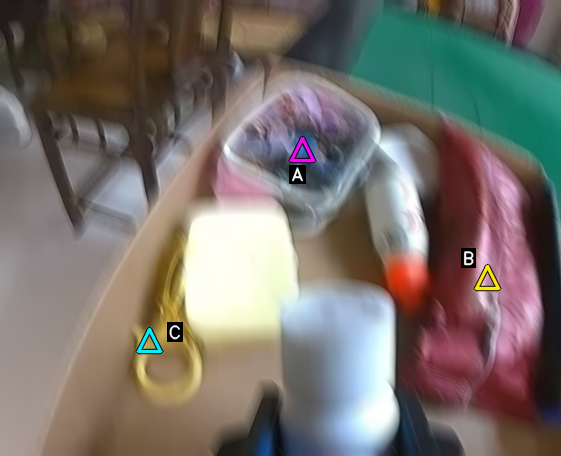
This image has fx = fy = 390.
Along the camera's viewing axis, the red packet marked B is 6.2 in out.
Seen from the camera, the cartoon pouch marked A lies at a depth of 7.9 in.
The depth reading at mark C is 5.9 in.
